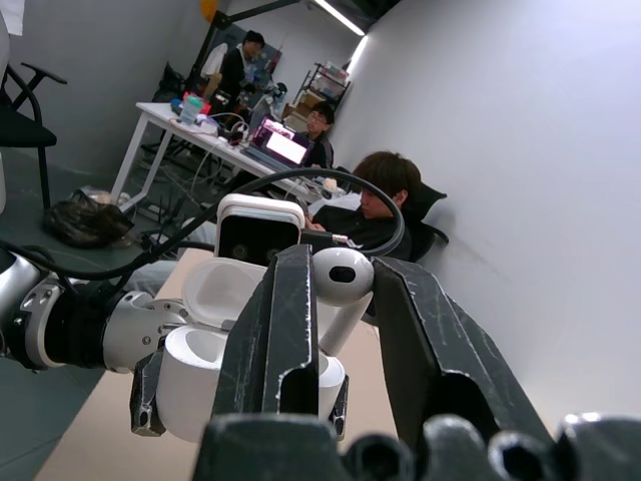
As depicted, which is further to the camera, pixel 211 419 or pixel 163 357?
pixel 163 357

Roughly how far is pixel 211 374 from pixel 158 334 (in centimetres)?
15.4

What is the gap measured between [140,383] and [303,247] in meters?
0.091

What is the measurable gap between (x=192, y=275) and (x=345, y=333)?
8.7cm

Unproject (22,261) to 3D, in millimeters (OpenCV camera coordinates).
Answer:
(-211, 16, 282)

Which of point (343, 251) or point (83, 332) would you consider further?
point (83, 332)

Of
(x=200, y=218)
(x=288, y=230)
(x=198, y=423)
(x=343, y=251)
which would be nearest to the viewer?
(x=343, y=251)

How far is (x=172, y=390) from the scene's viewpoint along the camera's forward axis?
13.2 cm

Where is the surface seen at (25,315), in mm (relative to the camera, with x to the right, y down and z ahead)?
(-197, 52, 266)

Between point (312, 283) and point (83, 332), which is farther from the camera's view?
point (83, 332)

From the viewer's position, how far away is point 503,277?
1040 millimetres

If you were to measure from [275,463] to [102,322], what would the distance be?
272mm

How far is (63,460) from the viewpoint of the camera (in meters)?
0.287

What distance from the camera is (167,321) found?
0.874ft

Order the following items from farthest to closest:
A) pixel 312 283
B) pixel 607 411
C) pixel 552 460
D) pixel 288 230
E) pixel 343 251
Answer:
pixel 607 411 > pixel 288 230 > pixel 343 251 > pixel 312 283 > pixel 552 460

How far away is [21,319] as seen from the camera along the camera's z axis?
0.266 m

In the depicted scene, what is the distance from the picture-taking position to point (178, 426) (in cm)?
13.1

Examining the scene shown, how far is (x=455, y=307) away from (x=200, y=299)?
13.6 centimetres

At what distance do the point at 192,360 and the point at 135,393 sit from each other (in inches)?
1.18

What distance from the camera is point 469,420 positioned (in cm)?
6.0

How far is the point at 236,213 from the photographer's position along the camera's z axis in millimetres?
199

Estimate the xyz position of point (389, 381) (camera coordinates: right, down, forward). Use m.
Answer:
(0.015, 0.029, 0.081)

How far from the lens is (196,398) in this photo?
128 mm
